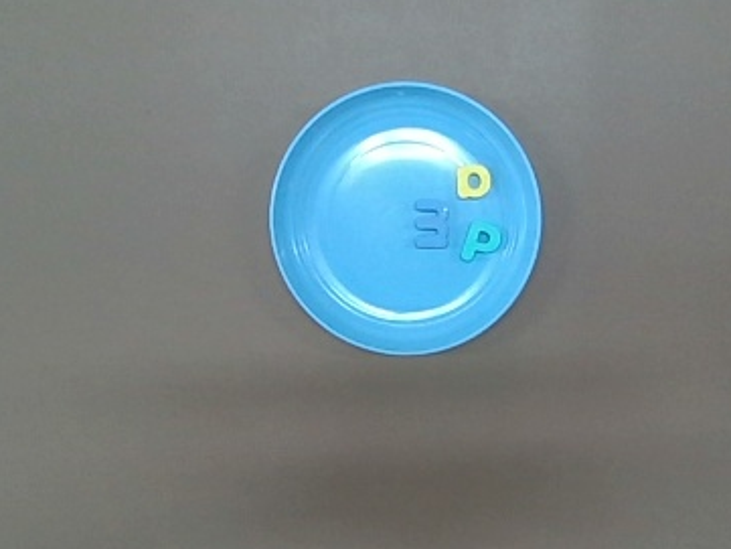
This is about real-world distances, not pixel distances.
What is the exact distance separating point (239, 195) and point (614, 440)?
0.346 meters

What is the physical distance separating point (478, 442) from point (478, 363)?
6.4 cm

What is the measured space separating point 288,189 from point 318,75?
8.6 cm

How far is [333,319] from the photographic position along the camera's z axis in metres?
0.587

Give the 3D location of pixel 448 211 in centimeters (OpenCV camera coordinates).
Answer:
(6.2, -4.6, 58.5)

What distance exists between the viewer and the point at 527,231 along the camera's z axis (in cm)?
56.9

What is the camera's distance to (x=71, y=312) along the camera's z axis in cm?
61.9

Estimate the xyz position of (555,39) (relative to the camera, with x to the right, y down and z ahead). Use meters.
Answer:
(0.139, -0.170, 0.572)

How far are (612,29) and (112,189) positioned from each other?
1.270 feet

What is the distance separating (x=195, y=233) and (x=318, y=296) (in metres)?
0.106

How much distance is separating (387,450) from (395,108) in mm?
262

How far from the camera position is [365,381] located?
61.0 centimetres

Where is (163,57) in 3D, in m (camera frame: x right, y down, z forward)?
(-0.146, -0.157, 0.591)

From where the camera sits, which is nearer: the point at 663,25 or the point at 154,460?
the point at 663,25

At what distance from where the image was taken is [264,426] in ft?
2.032

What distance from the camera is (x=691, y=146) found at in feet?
1.882

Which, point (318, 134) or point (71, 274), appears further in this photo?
point (71, 274)

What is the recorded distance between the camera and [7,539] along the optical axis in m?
0.645

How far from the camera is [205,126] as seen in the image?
59.6 centimetres

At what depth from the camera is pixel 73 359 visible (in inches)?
24.55

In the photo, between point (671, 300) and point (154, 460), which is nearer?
point (671, 300)
